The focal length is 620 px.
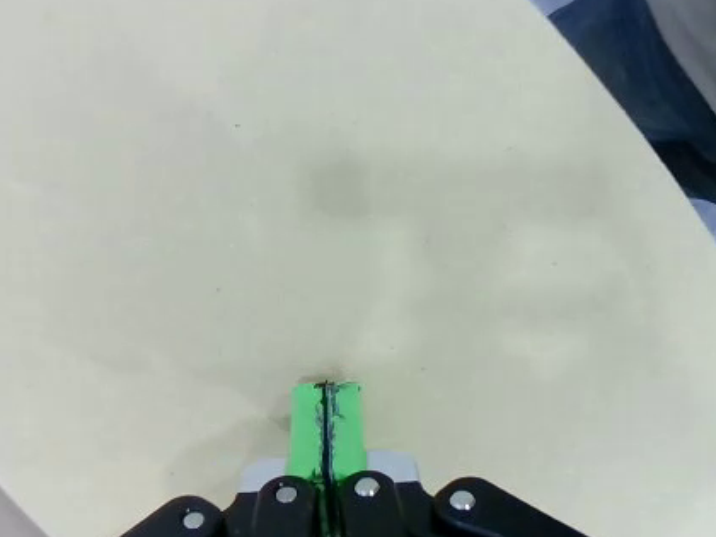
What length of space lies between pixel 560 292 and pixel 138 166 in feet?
0.38

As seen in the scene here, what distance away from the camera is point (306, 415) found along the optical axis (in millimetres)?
136

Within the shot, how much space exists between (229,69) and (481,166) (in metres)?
0.07

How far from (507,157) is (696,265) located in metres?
0.07

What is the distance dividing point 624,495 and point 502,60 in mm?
133

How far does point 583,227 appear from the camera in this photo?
0.16m

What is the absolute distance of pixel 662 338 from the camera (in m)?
0.16

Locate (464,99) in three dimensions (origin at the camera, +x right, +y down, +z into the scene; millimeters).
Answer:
(27, -43, 151)

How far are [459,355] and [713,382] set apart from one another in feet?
0.27

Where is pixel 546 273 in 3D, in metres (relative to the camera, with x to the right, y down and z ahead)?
(0.050, 0.001, 0.160)

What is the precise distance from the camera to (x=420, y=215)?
15.3cm

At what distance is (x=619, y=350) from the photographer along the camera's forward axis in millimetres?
163

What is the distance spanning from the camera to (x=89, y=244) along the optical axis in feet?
0.51

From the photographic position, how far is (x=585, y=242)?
15.9 cm

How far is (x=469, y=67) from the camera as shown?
5.95 inches

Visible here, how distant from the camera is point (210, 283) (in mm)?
153

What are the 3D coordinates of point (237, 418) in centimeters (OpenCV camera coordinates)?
(-3.1, 3.9, 15.6)

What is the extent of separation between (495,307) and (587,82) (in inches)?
2.58
